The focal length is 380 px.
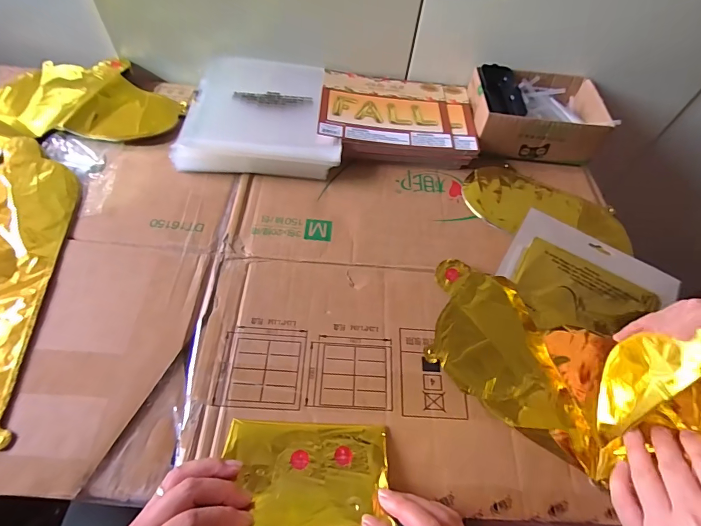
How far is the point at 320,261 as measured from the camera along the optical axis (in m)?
0.458

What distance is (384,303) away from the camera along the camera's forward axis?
434 mm

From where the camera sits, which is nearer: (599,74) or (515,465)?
(515,465)

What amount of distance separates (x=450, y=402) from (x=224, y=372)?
0.748ft

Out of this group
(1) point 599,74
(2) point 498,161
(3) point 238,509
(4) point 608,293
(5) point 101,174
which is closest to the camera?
(3) point 238,509

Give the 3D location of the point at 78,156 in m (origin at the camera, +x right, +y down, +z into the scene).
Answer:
(-0.381, -0.149, 0.534)

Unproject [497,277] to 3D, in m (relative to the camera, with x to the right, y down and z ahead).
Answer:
(0.171, 0.017, 0.444)

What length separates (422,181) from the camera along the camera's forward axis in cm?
55.3

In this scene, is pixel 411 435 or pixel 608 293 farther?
pixel 608 293

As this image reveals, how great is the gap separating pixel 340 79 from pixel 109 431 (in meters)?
0.567

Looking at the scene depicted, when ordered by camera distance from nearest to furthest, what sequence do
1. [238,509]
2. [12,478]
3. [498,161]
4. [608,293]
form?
[238,509] → [12,478] → [608,293] → [498,161]

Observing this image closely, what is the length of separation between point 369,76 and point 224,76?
9.31 inches

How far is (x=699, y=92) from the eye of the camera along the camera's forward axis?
625 millimetres

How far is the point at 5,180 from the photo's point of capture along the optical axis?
1.607 feet

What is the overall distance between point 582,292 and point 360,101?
41.2cm

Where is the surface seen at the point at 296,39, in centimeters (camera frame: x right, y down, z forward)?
(-8.6, -35.8, 61.1)

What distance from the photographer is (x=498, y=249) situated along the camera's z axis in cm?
48.4

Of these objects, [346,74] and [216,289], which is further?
[346,74]

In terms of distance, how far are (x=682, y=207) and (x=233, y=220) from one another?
0.841 m

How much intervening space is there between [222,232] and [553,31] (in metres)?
0.639

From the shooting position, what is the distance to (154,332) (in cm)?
39.9

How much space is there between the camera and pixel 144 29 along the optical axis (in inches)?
23.62

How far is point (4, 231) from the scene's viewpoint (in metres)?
0.445
